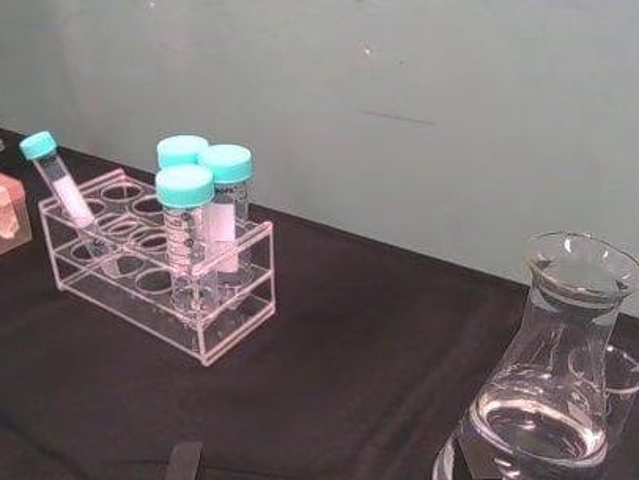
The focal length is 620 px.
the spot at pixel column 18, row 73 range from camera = 1.297 m.
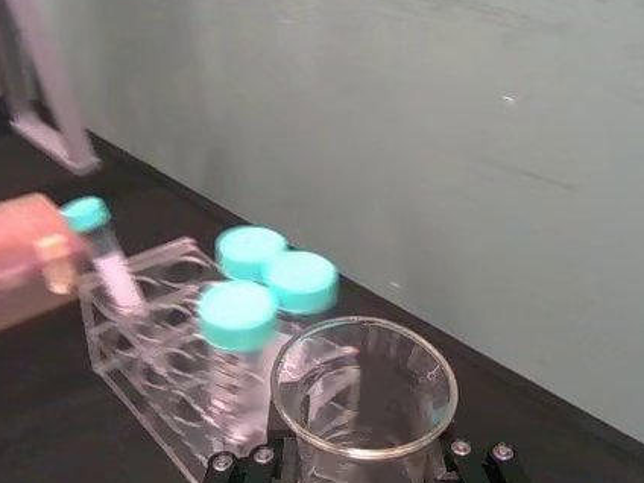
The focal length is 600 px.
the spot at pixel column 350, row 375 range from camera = 0.163 m.
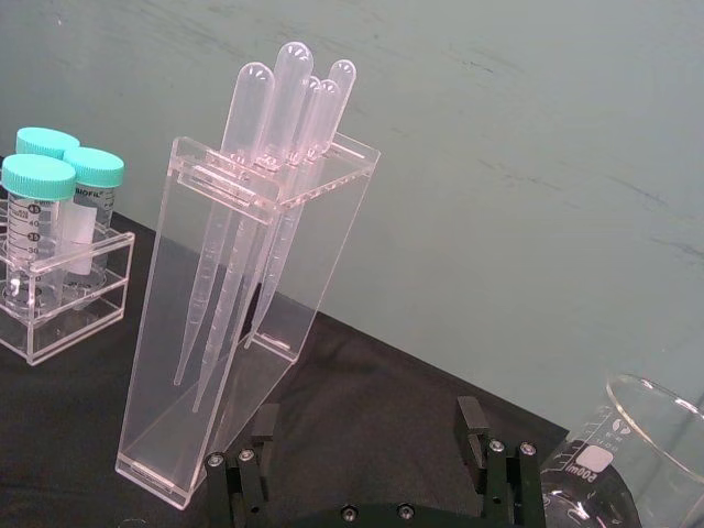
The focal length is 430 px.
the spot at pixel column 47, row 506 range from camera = 0.210 m.
